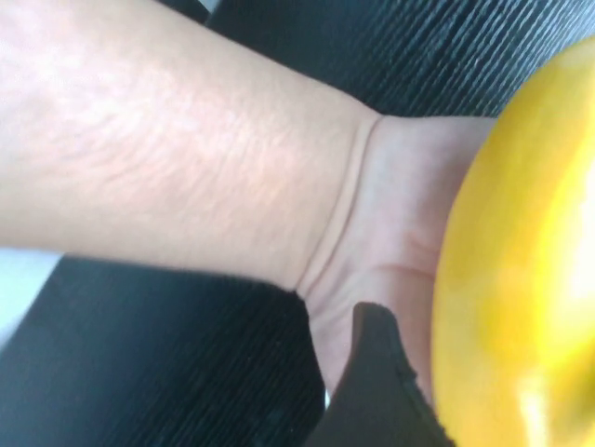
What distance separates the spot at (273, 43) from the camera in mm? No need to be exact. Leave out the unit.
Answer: 357
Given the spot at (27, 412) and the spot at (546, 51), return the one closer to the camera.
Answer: spot at (546, 51)
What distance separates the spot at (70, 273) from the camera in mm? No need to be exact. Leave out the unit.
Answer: 396
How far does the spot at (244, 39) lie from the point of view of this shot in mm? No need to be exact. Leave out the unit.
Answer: 361
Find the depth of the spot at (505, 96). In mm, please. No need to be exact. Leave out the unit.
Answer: 331
